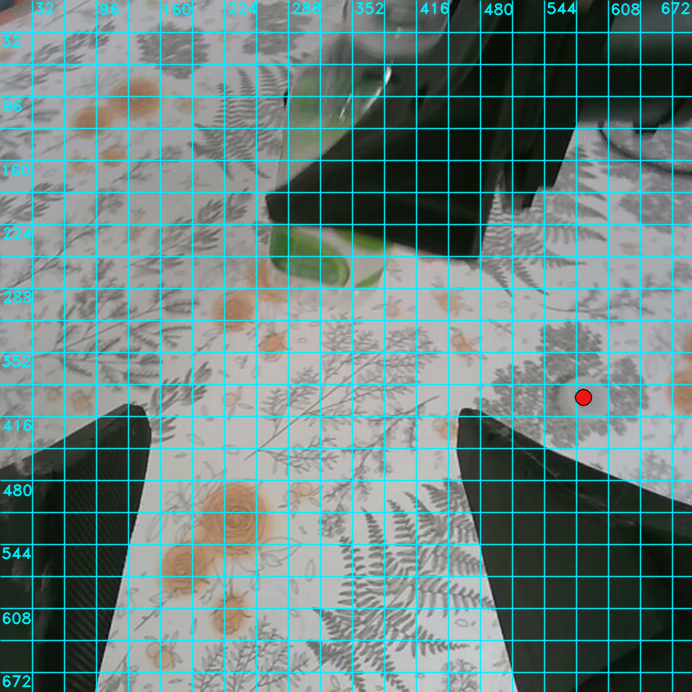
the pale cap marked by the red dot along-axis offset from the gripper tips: 14.3 cm.
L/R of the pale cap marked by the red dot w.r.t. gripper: Right.
